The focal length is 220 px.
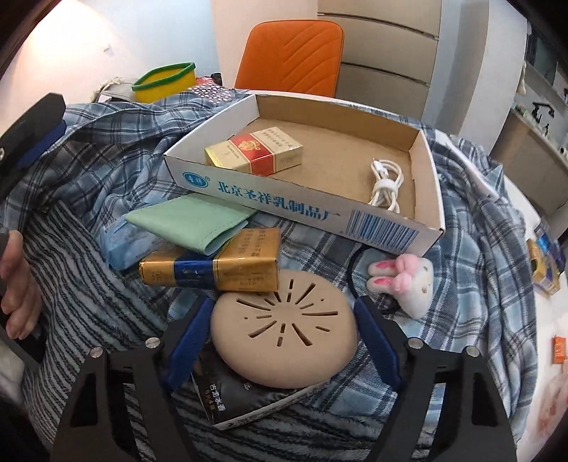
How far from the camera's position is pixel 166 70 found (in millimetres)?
337

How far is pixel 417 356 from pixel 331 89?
0.569 meters

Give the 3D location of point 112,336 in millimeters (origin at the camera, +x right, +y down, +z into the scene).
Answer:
(-103, 58, 90)

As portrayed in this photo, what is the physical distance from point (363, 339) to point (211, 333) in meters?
0.076

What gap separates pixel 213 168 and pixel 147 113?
0.691 feet

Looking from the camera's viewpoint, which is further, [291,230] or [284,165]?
[284,165]

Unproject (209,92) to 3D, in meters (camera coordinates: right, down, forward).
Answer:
(-0.147, -0.291, 0.341)

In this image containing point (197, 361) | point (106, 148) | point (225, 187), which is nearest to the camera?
point (197, 361)

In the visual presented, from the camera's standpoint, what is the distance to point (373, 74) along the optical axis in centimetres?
68.9

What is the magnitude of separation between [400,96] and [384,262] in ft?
3.210

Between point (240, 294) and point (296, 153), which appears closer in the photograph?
point (240, 294)

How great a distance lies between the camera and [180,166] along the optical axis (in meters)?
0.172

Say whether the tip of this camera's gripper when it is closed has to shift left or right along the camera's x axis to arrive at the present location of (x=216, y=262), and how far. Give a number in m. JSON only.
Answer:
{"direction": "left", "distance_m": 0.036}

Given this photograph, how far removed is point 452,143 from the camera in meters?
0.278

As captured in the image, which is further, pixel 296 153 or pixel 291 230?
pixel 296 153

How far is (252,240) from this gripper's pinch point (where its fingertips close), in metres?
0.041

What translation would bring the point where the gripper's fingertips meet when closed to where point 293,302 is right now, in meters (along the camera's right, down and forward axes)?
(0.004, -0.003, -0.018)

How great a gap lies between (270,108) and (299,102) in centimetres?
4.6

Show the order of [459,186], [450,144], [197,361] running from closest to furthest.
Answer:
1. [197,361]
2. [459,186]
3. [450,144]

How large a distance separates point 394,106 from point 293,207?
0.985 meters

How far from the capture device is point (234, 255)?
0.112 meters

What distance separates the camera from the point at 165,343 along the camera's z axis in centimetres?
6.9

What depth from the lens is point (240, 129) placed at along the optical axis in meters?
0.270

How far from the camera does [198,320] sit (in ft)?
0.294

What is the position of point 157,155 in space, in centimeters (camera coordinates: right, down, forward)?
(-15.8, -10.6, 22.6)

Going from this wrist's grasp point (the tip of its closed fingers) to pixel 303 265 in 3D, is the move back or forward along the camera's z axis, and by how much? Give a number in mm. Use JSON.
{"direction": "forward", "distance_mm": 29}

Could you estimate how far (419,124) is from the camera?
0.301 meters
